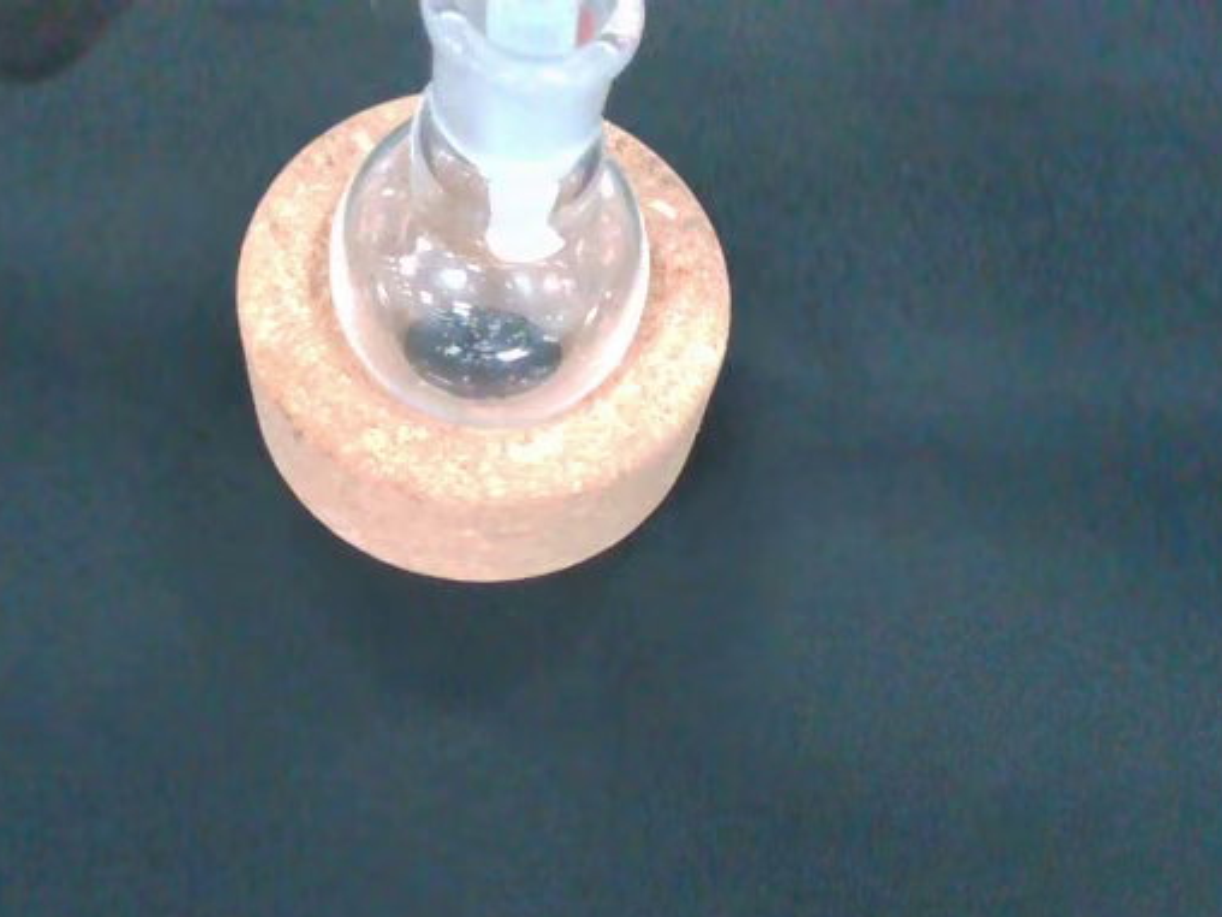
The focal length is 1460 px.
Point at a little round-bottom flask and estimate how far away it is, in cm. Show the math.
Location: (489, 234)
Edges: (337, 213), (638, 213)
Apparent size = 638 − 337 = 301 px
Real size ≈ 4.7 cm
Distance from the camera = focal length × real size ÷ apparent size = 1460 × 4.7 ÷ 301 = 22.8 cm
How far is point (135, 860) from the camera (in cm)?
22.4
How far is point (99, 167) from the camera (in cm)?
27.4
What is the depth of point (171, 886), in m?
0.22
